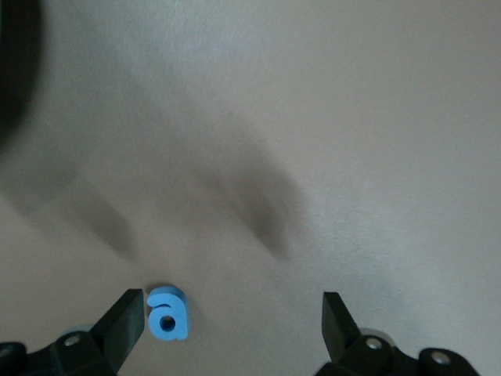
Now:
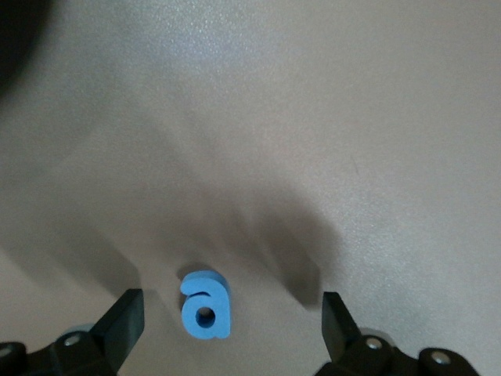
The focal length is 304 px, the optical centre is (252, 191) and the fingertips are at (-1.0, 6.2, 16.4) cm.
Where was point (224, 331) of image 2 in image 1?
[182, 334]
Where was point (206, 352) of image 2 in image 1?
[169, 350]
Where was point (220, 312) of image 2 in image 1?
[179, 319]
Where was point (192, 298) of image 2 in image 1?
[157, 308]
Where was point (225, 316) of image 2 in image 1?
[183, 322]
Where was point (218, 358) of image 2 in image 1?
[179, 354]
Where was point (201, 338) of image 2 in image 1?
[165, 340]
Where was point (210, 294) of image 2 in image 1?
[170, 305]
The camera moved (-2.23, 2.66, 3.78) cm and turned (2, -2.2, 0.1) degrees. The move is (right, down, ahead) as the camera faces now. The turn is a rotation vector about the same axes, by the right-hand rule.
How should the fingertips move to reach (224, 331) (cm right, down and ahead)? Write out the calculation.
Match in image 1: (182, 334)
Lens distortion: small
Corrected for the turn = (182, 334) rotated by (-2, 2.2, -0.1) degrees = (193, 346)
Shift in x = 193 − 224 = -31 px
Pixels from centre = 193 − 252 = -59 px
Depth = (focal length × move right − pixels from centre × move ahead) / shift = (304 × (-2.23) − (-59) × 3.78) / (-31) = (-677.92 − (-223.02)) / (-31) = -454.9 / (-31) = 14.7 cm
Right of the camera = (x − centre x) × depth / focal length = (224 − 252) × 14.7 / 304 = -1.4 cm
Down from the camera = (y − centre y) × depth / focal length = (331 − 191) × 14.7 / 304 = 6.8 cm
Offset = (right, down, depth) − fingertips = (-1.4, 6.8, 14.7) − (-1.0, 6.2, 16.4) = (-0.4, 0.6, -1.7) cm
Between the fingers? yes
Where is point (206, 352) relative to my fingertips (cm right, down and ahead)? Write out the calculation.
Match in image 1: (169, 350)
Lens distortion: small
Corrected for the turn = (169, 350) rotated by (-2, 2.2, -0.1) degrees = (180, 362)
Shift in x = 180 − 206 = -26 px
Pixels from centre = 180 − 252 = -72 px
Depth = (focal length × move right − pixels from centre × move ahead) / shift = (304 × (-2.23) − (-72) × 3.78) / (-26) = (-677.92 − (-272.16)) / (-26) = -405.76 / (-26) = 15.6 cm
Right of the camera = (x − centre x) × depth / focal length = (206 − 252) × 15.6 / 304 = -2.4 cm
Down from the camera = (y − centre y) × depth / focal length = (352 − 191) × 15.6 / 304 = 8.3 cm
Offset = (right, down, depth) − fingertips = (-2.4, 8.3, 15.6) − (-1.0, 6.2, 16.4) = (-1.4, 2.1, -0.8) cm
Between the fingers? no
